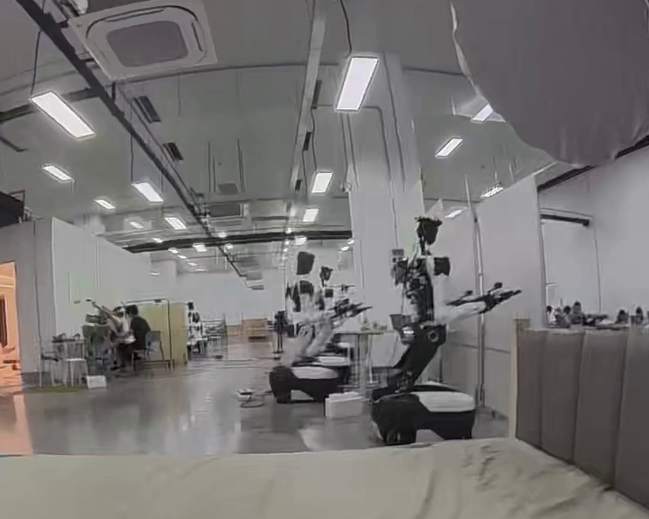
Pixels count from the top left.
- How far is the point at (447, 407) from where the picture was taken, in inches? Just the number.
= 102.0
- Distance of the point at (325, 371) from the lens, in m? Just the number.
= 4.303
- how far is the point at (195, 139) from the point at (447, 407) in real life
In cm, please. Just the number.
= 787.2
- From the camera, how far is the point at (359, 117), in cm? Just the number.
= 698.2
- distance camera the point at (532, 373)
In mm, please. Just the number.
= 1176
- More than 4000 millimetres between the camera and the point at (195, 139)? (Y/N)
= Y.
